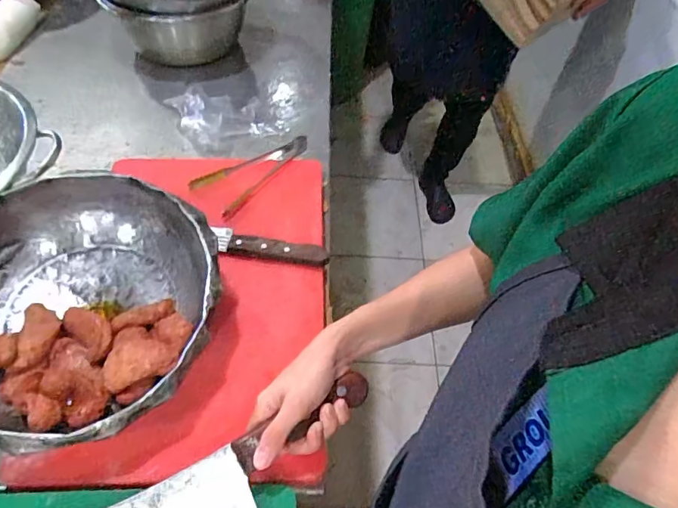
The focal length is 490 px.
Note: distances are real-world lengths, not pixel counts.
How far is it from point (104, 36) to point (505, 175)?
1.686 metres

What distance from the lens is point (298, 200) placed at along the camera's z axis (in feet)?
2.370

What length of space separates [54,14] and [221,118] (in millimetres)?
627

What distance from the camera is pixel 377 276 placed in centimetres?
179.1

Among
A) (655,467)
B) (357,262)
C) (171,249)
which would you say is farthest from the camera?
(357,262)

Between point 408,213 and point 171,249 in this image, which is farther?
point 408,213

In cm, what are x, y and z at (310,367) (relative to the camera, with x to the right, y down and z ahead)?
(-2.5, 10.1, 43.5)

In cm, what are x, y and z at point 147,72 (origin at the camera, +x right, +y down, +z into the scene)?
(-36.3, -34.4, 92.6)

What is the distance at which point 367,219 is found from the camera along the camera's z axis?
6.756 ft

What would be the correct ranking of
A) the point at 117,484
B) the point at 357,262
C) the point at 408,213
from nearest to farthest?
the point at 117,484
the point at 357,262
the point at 408,213

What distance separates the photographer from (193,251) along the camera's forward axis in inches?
22.35

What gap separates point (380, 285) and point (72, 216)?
1.303 m

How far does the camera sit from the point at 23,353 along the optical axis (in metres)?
0.486

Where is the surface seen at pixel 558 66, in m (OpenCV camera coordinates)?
(0.863, -0.741, 1.962)

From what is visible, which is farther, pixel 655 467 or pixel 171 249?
pixel 171 249

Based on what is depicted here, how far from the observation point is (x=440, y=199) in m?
1.927

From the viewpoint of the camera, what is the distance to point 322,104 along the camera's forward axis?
95.5 centimetres

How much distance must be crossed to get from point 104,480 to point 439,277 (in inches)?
14.20

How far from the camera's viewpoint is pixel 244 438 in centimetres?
42.4

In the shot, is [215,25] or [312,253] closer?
[312,253]

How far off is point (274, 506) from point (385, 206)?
1728 millimetres

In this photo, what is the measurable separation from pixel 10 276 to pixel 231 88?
1.647 feet

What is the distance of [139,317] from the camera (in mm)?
520
